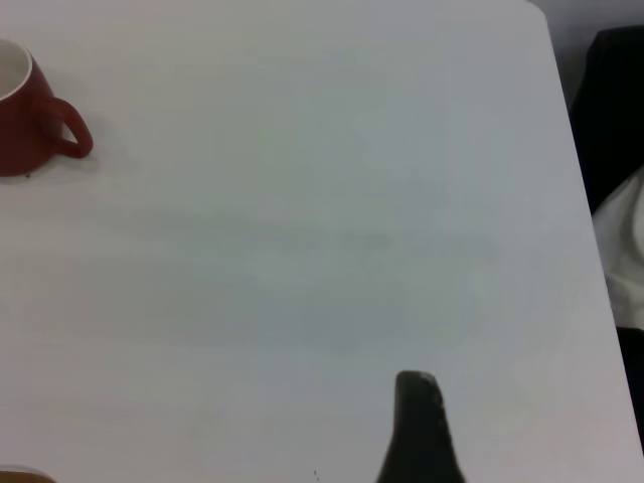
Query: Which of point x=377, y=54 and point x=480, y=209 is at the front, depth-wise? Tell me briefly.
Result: In the depth comparison of point x=377, y=54 and point x=480, y=209, the closer one is point x=480, y=209.
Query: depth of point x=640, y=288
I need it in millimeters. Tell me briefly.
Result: From the lens, point x=640, y=288 is about 662 mm away.
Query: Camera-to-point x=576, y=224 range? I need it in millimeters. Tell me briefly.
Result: Looking through the camera, point x=576, y=224 is about 561 mm away.
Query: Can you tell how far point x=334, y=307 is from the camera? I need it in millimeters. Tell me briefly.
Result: The distance from the camera to point x=334, y=307 is 502 mm.
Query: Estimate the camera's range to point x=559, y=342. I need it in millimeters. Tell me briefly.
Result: From where the picture was taken, point x=559, y=342 is about 503 mm away.
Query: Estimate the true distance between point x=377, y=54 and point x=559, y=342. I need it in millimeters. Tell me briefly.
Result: The distance from point x=377, y=54 to point x=559, y=342 is 343 mm.
